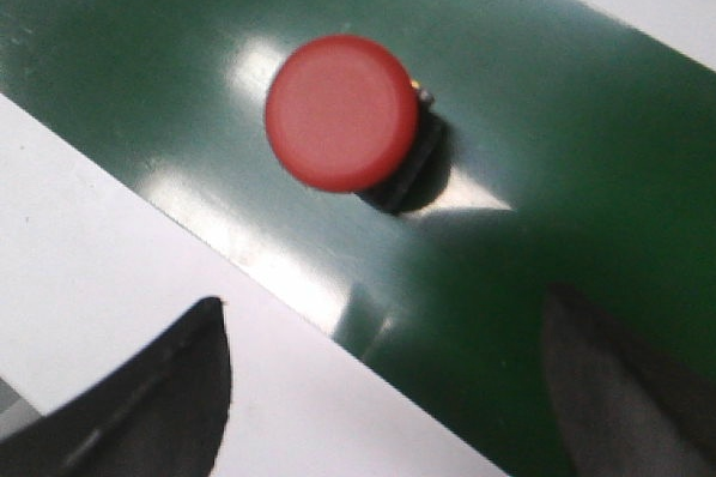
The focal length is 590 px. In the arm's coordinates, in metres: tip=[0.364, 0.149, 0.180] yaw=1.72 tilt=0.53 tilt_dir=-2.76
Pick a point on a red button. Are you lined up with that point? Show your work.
Red button: at (341, 104)
Where the gripper would land: (428, 307)
Offset right in the image: about -0.013 m
Offset up in the image: about 0.053 m
Image right, in the arm's axes = (cos(yaw), sin(yaw)) = (cos(1.72), sin(1.72)) = (-0.149, 0.989)
Image up, in the arm's axes = (-sin(yaw), cos(yaw)) = (-0.989, -0.149)
Move = offset right * image right + offset up * image up = -0.013 * (-0.149, 0.989) + 0.053 * (-0.989, -0.149) = (-0.050, -0.021) m
New position = tip + move = (0.364, 0.149) + (-0.050, -0.021) = (0.314, 0.128) m
Distance to move = sqrt((-0.050)^2 + (-0.021)^2) = 0.054 m
Lined up (within 0.02 m)? 0.054 >= 0.02, so no
